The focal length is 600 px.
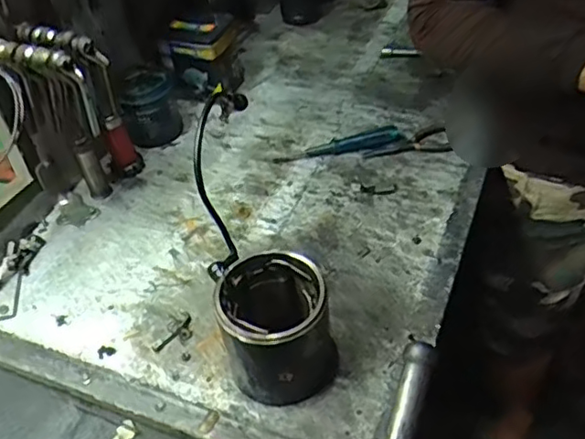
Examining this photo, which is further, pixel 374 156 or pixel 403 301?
pixel 374 156

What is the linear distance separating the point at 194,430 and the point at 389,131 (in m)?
0.54

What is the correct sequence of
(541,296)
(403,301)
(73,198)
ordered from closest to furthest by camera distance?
(403,301)
(73,198)
(541,296)

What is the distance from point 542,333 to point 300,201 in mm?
739

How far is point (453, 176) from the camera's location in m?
0.88

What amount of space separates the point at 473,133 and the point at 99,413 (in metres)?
0.80

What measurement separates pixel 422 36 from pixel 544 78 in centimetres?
17.8

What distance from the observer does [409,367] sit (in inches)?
17.52

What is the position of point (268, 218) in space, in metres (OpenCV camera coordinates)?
(-0.035, -0.002, 0.860)

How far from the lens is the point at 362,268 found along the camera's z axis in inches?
30.64

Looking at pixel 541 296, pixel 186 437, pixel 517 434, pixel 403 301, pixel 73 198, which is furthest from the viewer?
pixel 517 434

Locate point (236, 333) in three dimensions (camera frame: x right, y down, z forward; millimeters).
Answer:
(-53, 107, 568)

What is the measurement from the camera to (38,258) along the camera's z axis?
84.3 centimetres

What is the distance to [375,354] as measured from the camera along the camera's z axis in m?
0.69

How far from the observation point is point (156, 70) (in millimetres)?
1013

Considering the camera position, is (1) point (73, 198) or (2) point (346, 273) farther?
(1) point (73, 198)

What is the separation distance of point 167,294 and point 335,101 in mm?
492

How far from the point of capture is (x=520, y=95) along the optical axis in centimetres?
92.7

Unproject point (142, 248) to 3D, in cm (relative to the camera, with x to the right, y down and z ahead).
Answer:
(-20.9, 4.0, 84.0)

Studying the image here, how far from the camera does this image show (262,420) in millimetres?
642

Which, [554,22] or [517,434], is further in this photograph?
[517,434]

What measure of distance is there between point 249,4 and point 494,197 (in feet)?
2.13

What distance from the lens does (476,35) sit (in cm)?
77.9
